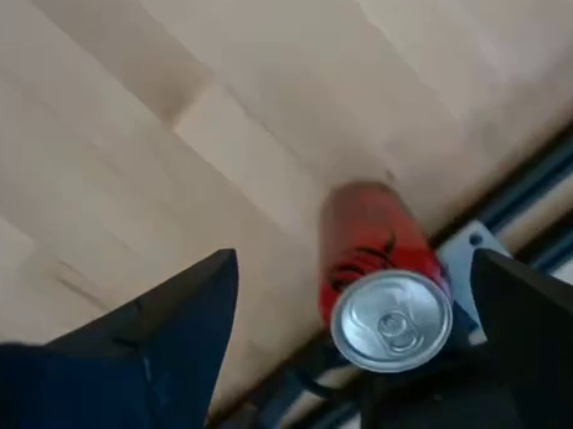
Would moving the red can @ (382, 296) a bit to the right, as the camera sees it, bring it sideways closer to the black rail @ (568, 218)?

yes

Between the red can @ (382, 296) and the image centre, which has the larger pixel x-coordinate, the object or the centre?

the object

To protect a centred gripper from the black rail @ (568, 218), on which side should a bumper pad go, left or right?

right

